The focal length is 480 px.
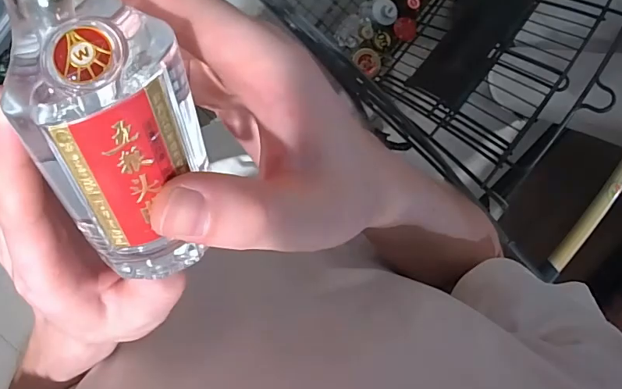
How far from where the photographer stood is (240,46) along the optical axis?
15.1 cm

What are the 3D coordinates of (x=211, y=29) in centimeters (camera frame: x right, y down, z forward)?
(-2.9, -5.3, 14.4)

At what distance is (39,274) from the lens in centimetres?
16.2

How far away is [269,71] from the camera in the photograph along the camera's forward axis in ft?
0.525

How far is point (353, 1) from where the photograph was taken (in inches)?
37.88

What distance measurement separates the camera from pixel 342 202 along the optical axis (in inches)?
7.07

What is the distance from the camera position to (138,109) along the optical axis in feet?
0.383

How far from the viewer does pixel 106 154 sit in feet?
0.385

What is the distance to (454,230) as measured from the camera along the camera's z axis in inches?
12.12

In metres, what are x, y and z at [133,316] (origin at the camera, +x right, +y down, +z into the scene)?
(-0.076, 0.053, 0.194)

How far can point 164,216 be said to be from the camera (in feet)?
0.415
